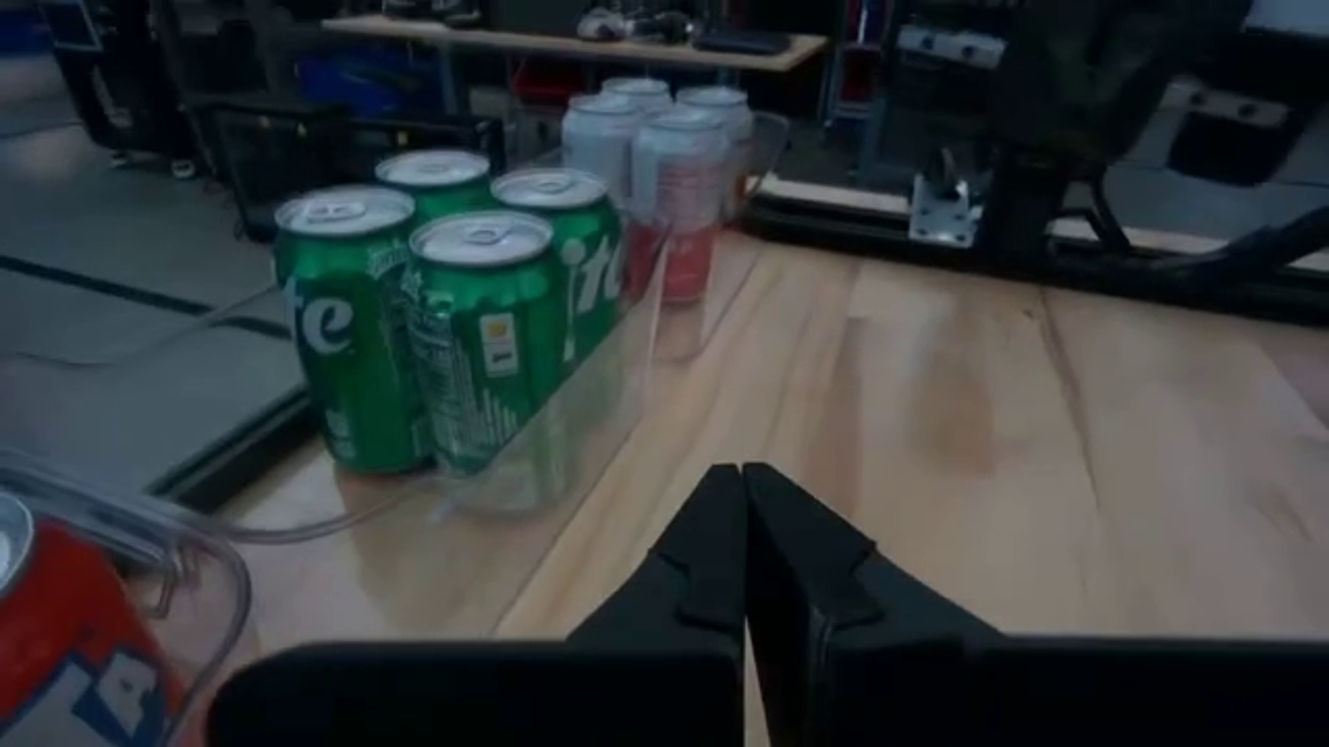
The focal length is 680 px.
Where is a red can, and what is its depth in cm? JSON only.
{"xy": [90, 683], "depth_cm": 12.8}
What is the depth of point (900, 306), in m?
0.50
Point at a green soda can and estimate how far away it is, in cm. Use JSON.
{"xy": [482, 283], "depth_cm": 24.1}
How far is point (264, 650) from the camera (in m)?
0.25
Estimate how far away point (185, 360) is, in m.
1.91
